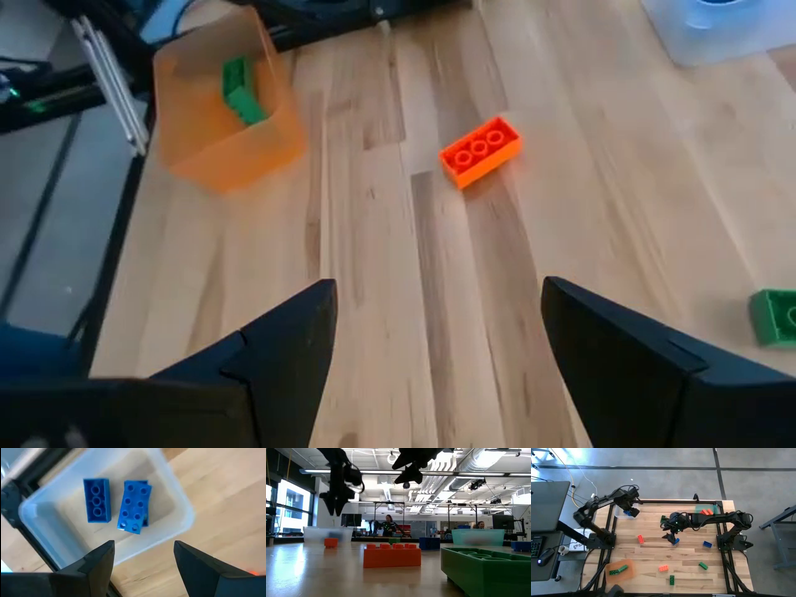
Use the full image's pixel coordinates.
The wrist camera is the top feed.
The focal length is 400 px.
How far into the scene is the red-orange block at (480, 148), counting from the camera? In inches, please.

Approximately 13.4 in

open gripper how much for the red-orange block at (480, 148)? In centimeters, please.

Approximately 3.7 cm

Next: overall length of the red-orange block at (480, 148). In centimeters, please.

Approximately 6.9 cm

